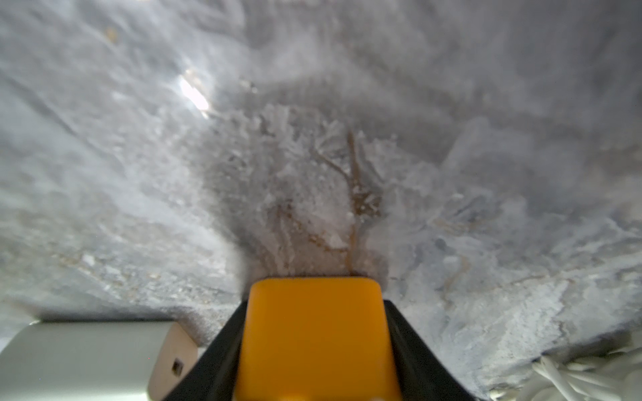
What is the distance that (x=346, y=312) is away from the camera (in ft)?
0.23

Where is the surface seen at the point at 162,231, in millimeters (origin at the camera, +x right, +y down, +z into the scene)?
(-42, 11, 62)

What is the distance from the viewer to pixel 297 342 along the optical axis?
6.7cm

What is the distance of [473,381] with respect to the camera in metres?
0.21

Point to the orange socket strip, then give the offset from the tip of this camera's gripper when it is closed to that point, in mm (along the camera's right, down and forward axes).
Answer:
[313,354], offset (-1, -5, -30)

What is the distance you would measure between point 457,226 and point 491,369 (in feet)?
0.66

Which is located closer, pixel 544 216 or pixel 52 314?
pixel 544 216

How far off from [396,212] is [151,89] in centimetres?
6.0

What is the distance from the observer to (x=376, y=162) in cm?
5.1

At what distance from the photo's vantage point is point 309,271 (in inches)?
3.05

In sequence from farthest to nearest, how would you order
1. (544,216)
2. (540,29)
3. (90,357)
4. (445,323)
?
(445,323) > (90,357) > (544,216) > (540,29)

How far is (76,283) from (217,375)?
0.06m

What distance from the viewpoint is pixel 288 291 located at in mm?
74

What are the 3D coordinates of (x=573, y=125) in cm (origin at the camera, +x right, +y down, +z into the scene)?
(5.4, -1.3, 4.7)

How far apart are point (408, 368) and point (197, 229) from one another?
0.07 metres

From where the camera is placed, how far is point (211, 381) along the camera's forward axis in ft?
0.21

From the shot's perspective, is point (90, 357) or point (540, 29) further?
point (90, 357)

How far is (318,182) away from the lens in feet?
0.18
